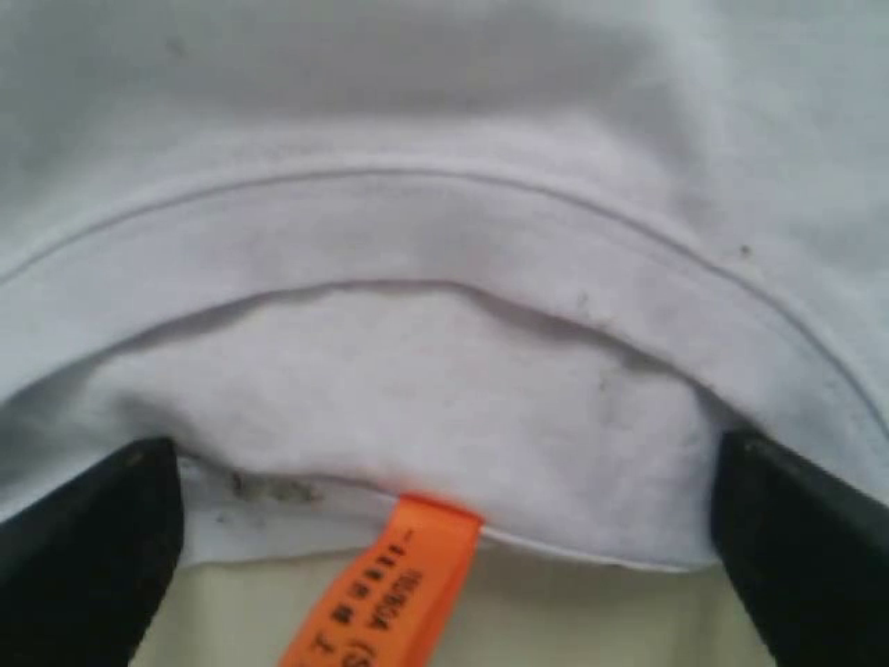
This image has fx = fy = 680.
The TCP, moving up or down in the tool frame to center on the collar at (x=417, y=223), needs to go 4.5 cm up.
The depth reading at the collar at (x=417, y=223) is 11.0 cm.
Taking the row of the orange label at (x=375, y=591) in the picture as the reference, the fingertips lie above it.
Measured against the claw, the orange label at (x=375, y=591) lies left.
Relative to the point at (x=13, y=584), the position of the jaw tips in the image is higher.
